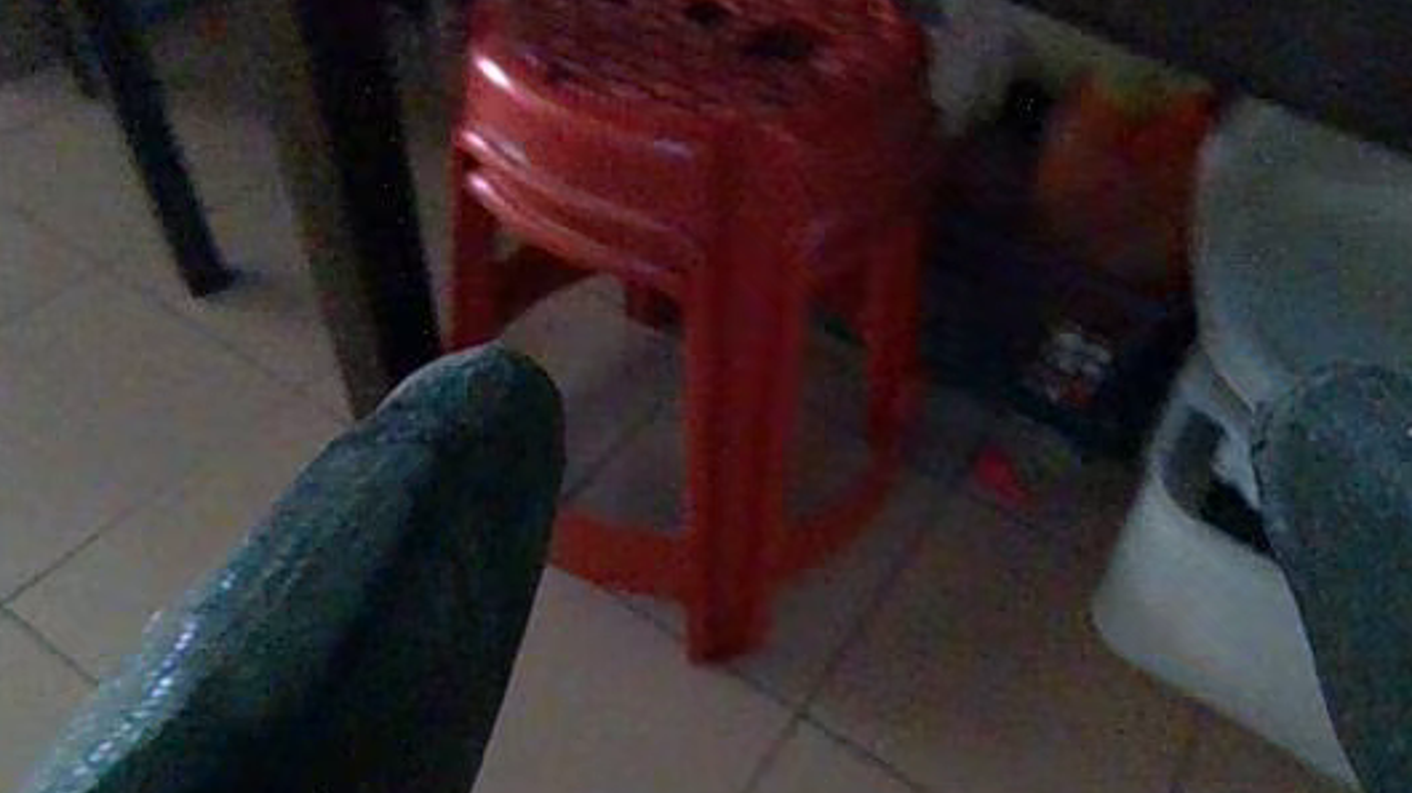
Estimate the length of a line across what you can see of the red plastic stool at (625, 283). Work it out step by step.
Actual size ≈ 33.4 cm
Opposite edges: (459, 270), (916, 306)
Apparent size = √((916 − 459)² + (306 − 270)²) = 458 px
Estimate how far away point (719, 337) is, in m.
0.65
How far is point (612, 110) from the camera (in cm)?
59.6
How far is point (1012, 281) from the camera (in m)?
0.93
